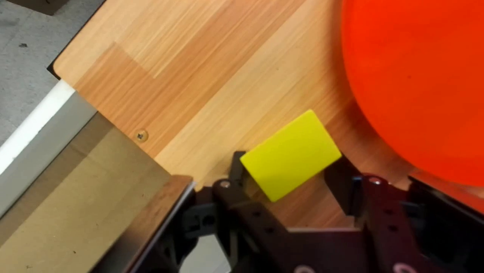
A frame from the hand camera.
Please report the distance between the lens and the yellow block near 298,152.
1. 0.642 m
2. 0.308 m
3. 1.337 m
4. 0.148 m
4.
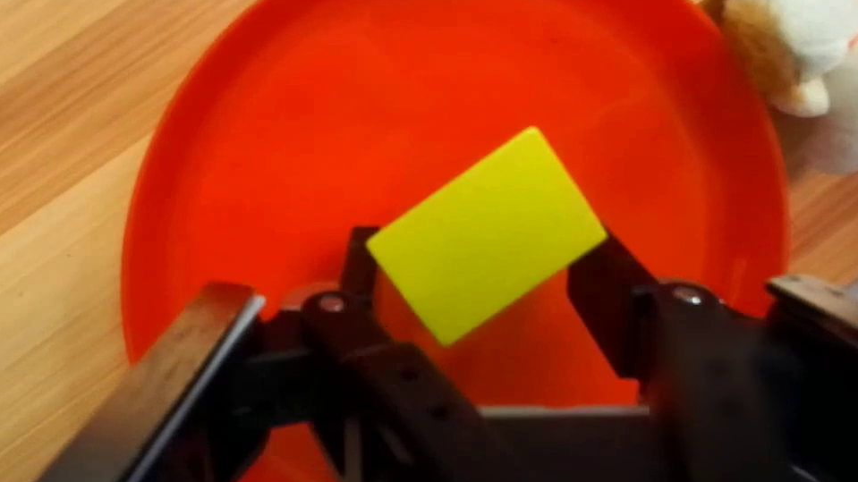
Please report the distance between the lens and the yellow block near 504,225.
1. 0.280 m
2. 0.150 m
2.
